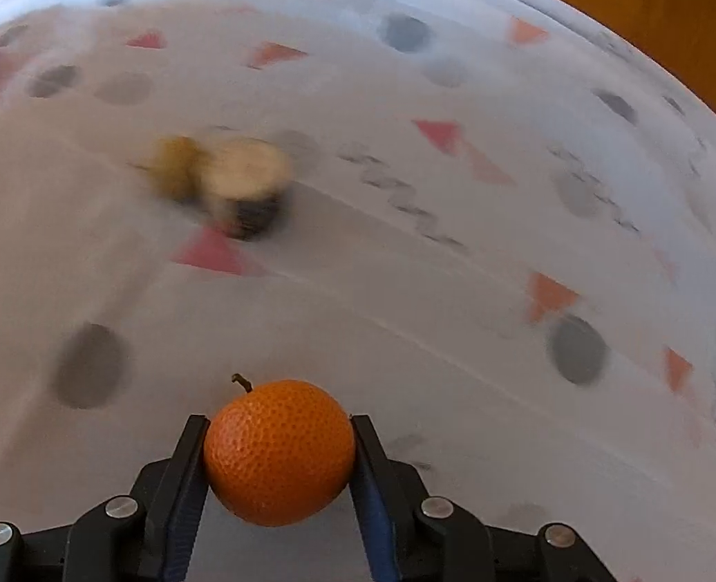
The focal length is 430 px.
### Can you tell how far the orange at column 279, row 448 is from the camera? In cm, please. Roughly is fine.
approx. 9 cm

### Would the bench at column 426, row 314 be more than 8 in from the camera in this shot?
no

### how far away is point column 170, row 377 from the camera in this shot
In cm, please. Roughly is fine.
approx. 13 cm

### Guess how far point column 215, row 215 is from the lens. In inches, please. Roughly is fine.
approx. 6 in

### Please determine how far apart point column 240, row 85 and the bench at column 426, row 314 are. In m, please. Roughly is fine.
approx. 0.15 m

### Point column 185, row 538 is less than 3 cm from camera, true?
no

